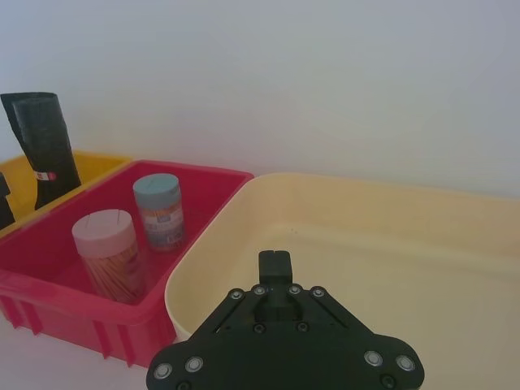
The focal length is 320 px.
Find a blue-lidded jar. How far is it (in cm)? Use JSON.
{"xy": [156, 191], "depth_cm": 33.4}
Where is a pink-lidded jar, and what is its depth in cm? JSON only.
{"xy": [106, 240], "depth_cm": 26.2}
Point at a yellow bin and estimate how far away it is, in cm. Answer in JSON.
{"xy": [94, 166], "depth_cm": 46.3}
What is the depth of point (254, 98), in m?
0.41
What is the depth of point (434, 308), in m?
0.30
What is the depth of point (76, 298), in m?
0.22
